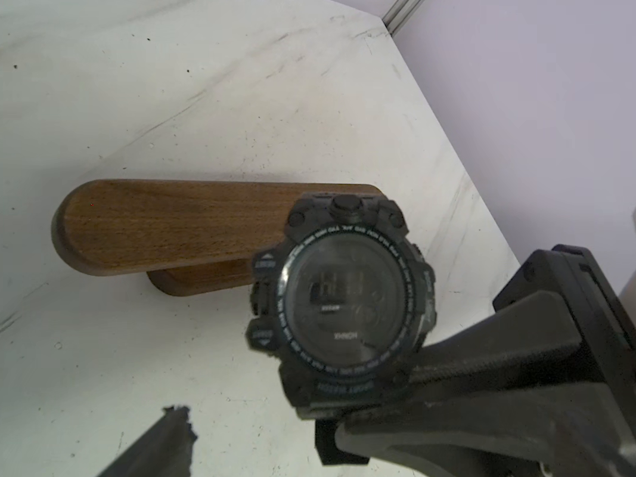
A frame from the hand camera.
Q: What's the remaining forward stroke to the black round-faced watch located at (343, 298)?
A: 0.031 meters
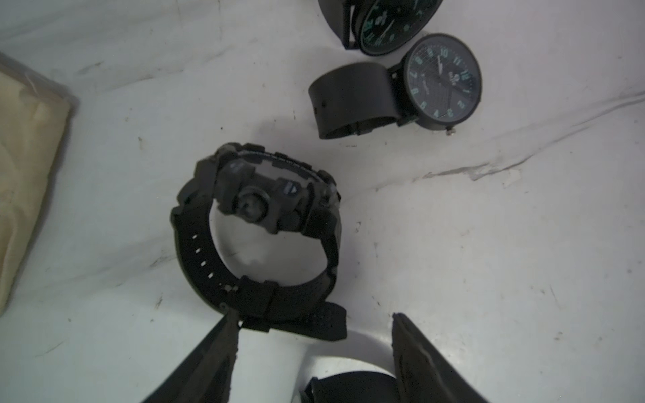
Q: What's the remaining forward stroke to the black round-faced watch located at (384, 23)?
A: 0.059 meters
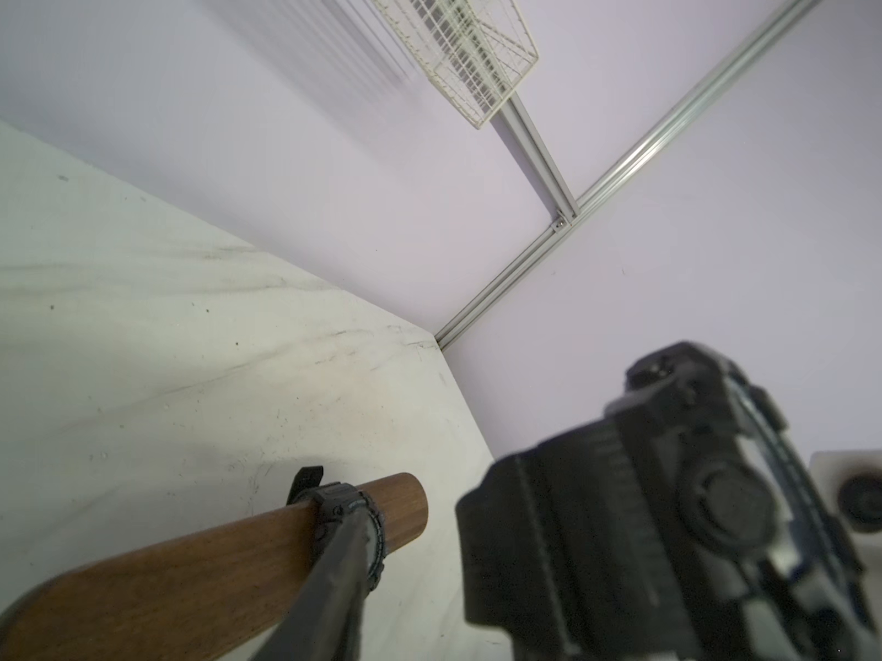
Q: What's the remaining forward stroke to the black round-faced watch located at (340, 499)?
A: 0.099 meters
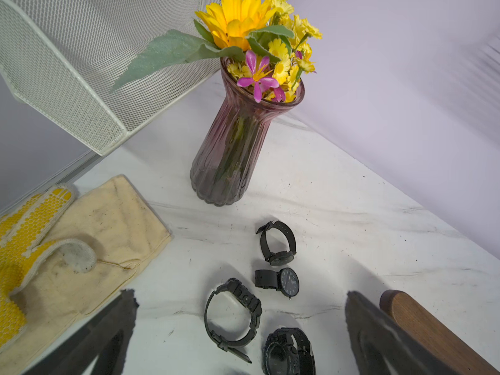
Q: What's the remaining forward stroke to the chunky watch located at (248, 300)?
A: 0.120 meters
